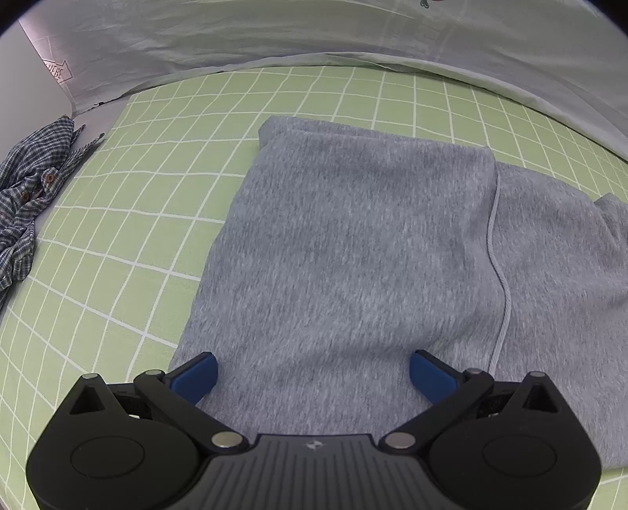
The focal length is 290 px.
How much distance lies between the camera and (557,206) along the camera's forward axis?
161 millimetres

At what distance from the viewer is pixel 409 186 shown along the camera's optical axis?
0.174 metres

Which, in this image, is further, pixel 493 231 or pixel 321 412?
pixel 493 231

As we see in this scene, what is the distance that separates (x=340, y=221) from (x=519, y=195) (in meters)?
0.140

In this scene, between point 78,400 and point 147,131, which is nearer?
point 78,400

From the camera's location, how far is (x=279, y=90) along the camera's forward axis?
0.909ft

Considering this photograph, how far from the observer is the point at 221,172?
224mm

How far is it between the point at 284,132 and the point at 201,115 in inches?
6.42

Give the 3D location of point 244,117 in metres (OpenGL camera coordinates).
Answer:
(-0.069, 0.169, -0.258)

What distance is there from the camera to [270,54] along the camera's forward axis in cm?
30.6

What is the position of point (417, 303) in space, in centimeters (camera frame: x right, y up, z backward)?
(5.4, -1.0, -14.5)

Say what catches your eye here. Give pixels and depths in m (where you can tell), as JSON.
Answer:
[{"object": "green checked sheet", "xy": [165, 204], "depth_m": 0.217}, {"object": "drawstring", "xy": [499, 274], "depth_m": 0.150}, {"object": "crumpled blue plaid shirt", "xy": [31, 196]}]

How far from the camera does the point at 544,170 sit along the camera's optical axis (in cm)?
20.3

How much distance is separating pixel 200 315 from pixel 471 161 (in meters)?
0.202

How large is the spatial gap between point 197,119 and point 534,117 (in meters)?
0.406

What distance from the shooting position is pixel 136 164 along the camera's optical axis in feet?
0.812

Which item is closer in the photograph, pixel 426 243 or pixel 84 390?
pixel 84 390

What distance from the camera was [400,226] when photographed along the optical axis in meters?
0.166
